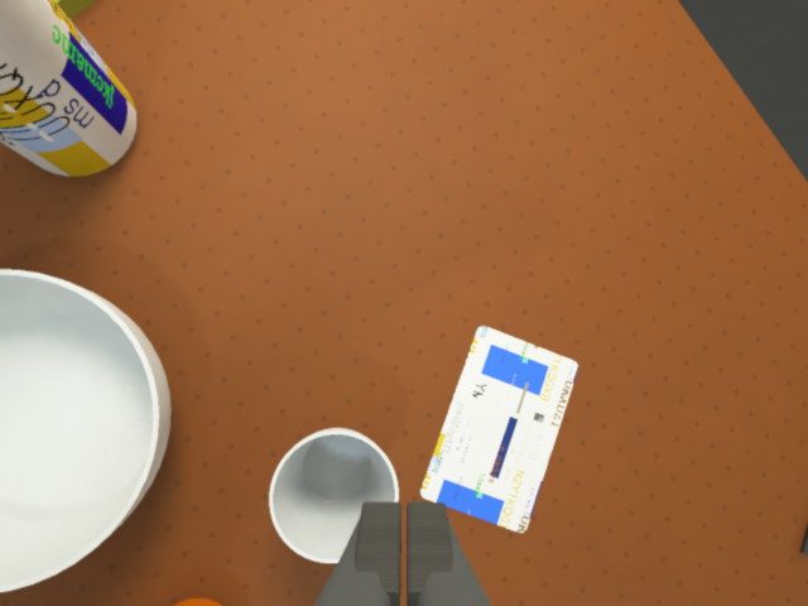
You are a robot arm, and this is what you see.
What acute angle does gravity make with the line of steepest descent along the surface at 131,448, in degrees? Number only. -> 90
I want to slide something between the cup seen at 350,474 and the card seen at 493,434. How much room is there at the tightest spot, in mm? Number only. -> 25
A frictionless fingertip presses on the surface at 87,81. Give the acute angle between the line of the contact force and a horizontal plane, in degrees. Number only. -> 0
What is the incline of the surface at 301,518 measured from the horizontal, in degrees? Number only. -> 83
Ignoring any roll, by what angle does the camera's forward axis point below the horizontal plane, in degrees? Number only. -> 81
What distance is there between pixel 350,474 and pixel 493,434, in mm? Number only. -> 70
